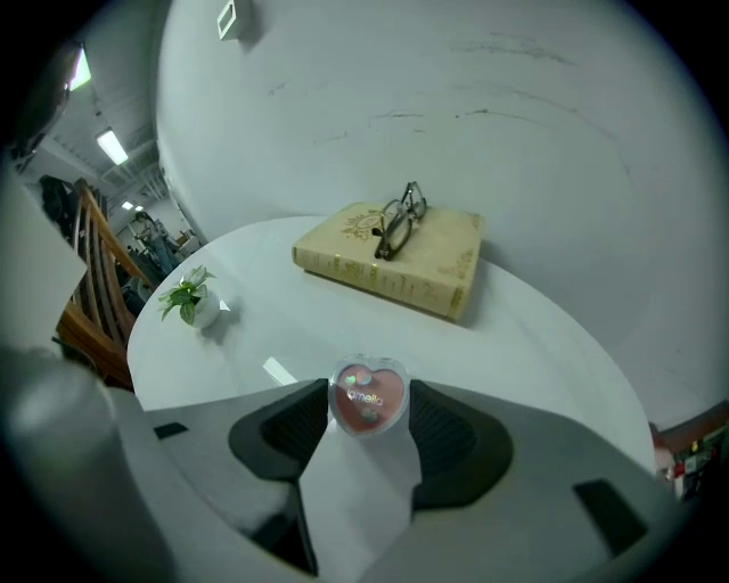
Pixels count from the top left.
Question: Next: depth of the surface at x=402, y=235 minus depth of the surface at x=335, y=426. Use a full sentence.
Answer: The front-to-back separation from the surface at x=335, y=426 back to the surface at x=402, y=235 is 7.5 cm.

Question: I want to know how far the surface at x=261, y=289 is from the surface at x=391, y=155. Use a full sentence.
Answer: distance from the surface at x=261, y=289 to the surface at x=391, y=155 is roughly 29.3 cm

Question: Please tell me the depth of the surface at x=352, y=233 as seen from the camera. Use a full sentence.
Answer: The camera depth at the surface at x=352, y=233 is 21.3 cm.

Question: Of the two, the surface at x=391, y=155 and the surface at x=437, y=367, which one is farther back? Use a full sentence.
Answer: Checking the surface at x=391, y=155 against the surface at x=437, y=367, the farther from the camera turns out to be the surface at x=391, y=155.

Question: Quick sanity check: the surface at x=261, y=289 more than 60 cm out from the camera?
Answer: No

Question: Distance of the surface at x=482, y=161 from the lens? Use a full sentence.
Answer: The distance from the camera to the surface at x=482, y=161 is 16.3 cm.

